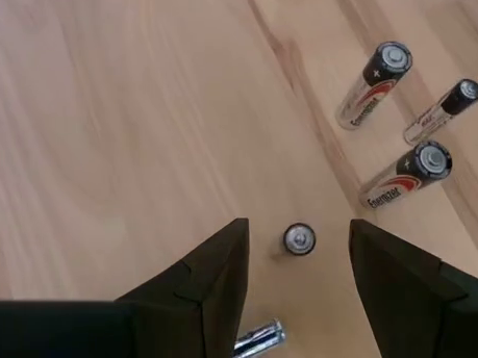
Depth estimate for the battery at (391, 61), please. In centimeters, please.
12.1cm, roughly.

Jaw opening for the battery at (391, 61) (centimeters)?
My estimate is 1.3cm.

